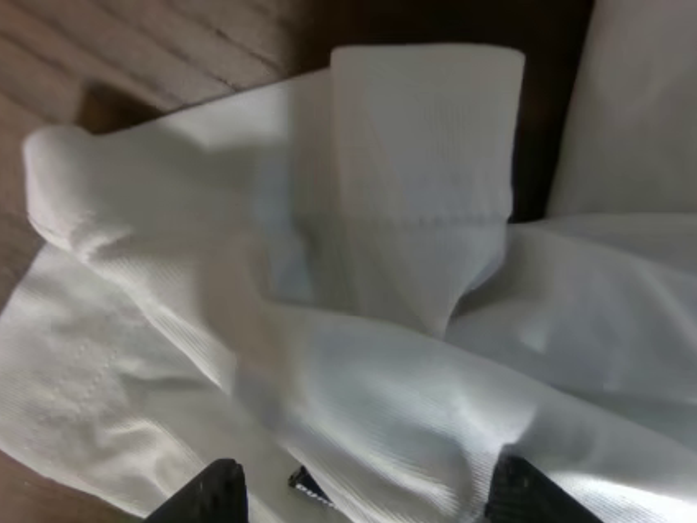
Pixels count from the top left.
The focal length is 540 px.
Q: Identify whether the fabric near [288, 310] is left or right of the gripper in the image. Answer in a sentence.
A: For alignment with the fabric near [288, 310], the direction of travel is left.
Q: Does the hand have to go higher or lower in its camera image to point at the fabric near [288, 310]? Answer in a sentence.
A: In the wrist camera frame, the gripper points at the fabric near [288, 310] by going up.
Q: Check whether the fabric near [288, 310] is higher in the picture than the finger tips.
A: Yes.
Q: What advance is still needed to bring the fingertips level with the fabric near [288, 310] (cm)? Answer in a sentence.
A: The approach-axis offset between the TCP and the fabric near [288, 310] is 1.0 cm.
